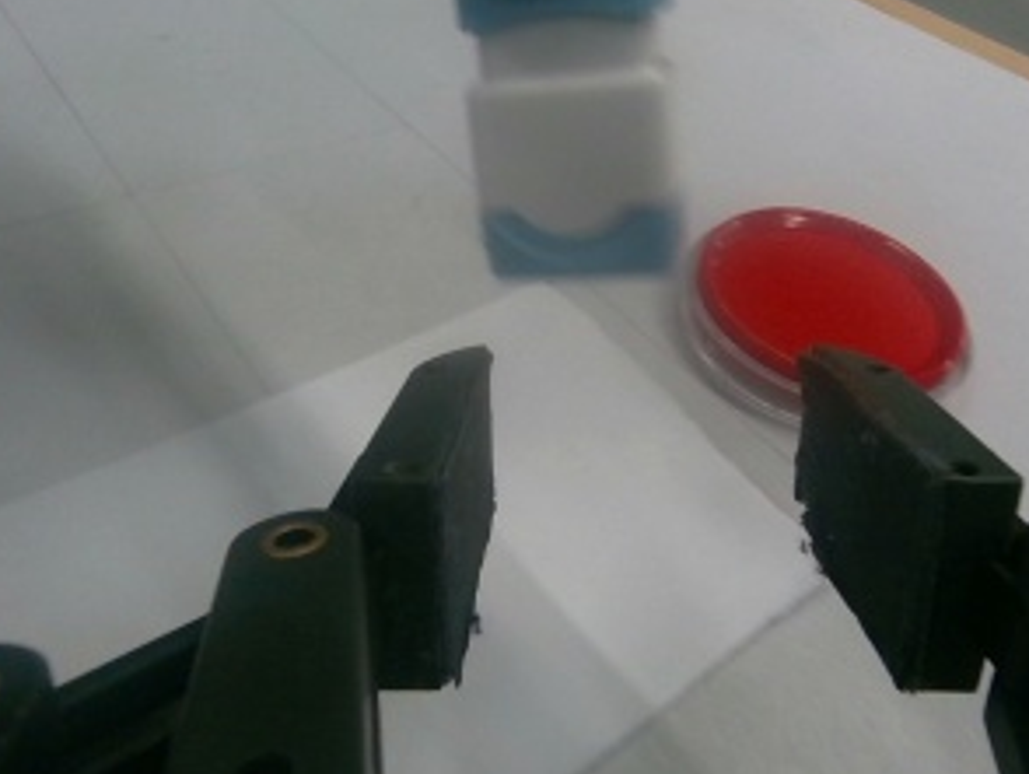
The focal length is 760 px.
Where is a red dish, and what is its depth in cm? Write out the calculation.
Pixel: (824, 302)
Edges: (699, 289), (962, 302)
Apparent size = sqrt((962 - 699)^2 + (302 - 289)^2) = 263 px
Actual size ≈ 7.5 cm
Depth = focal length * actual size / apparent size = 760 * 7.5 / 263 = 21.7 cm
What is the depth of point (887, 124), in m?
0.316
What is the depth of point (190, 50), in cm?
28.3
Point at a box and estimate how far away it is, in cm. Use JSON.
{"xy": [572, 138], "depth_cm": 8.9}
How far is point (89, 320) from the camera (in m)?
0.186
